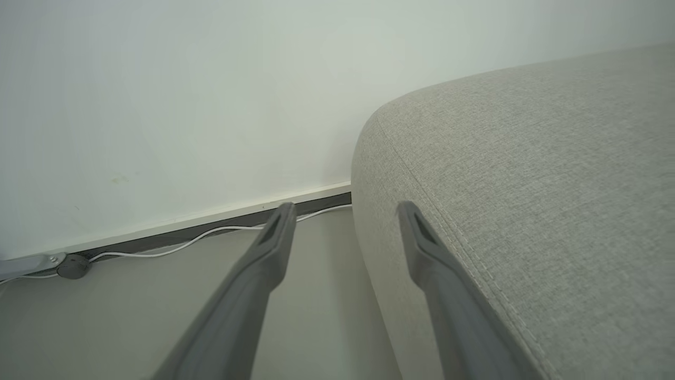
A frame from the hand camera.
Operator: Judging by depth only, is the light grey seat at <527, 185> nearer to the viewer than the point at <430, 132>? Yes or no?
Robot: Yes
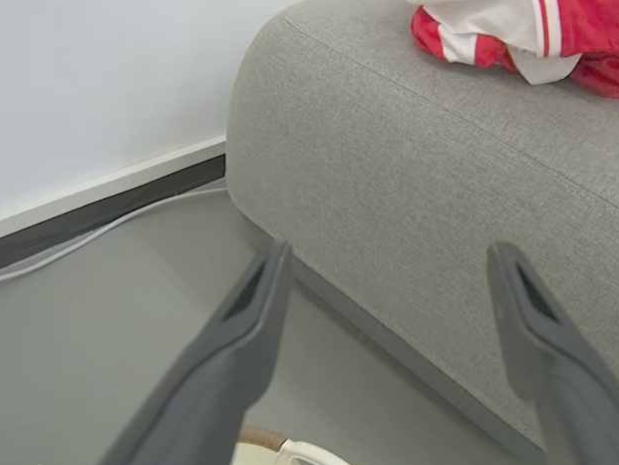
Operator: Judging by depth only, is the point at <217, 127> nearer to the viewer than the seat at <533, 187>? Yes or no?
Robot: No
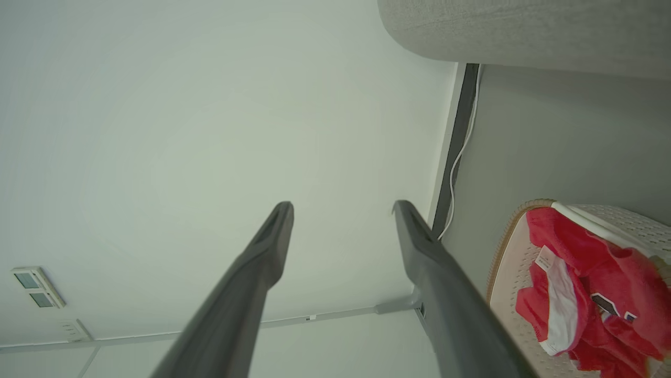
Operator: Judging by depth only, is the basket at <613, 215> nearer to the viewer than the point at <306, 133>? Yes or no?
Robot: Yes
